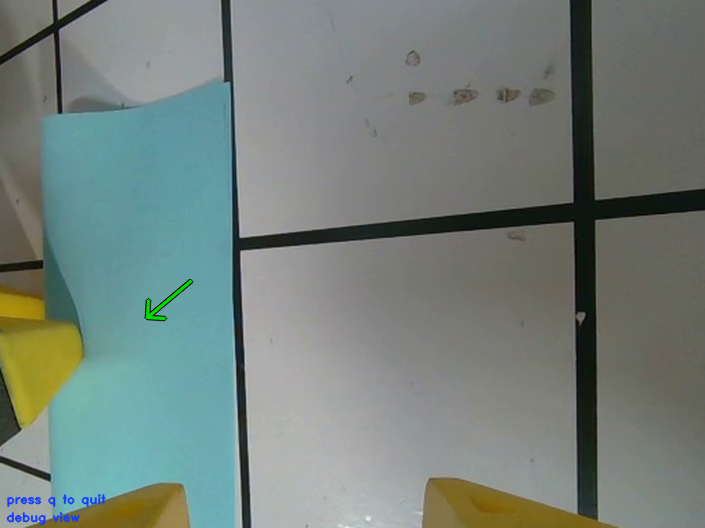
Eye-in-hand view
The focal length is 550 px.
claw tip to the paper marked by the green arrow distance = 12.8 centimetres.
